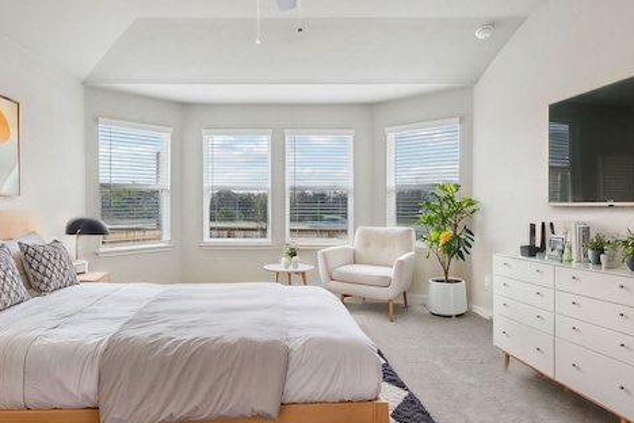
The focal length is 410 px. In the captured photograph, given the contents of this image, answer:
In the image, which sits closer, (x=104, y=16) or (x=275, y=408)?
(x=275, y=408)

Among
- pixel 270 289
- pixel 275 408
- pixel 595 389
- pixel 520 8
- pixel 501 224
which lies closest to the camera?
pixel 275 408

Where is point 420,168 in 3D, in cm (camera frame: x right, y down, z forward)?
(128, -54, 525)

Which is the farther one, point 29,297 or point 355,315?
point 355,315

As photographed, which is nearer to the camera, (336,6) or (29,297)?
(29,297)

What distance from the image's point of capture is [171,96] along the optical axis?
194 inches

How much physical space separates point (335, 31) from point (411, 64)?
96 centimetres

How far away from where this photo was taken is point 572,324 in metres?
2.56

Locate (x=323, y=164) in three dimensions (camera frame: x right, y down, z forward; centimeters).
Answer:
(6, -64, 553)

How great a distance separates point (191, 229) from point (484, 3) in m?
4.08

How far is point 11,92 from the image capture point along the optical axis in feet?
10.3

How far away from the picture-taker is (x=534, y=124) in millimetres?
3671

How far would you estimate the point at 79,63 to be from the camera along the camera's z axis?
383cm

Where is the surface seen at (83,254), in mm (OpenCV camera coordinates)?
(-2581, 470, 4267)

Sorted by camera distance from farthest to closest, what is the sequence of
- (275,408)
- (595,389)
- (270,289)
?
(270,289), (595,389), (275,408)

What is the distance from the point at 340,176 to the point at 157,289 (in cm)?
322

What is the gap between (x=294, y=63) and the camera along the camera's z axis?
4.29 metres

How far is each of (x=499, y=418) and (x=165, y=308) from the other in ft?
6.68

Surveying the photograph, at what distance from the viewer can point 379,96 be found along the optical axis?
520 centimetres

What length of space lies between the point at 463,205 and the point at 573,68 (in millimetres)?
1726

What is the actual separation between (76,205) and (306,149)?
289 cm

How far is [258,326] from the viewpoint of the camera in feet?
6.81

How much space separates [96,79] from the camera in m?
4.22
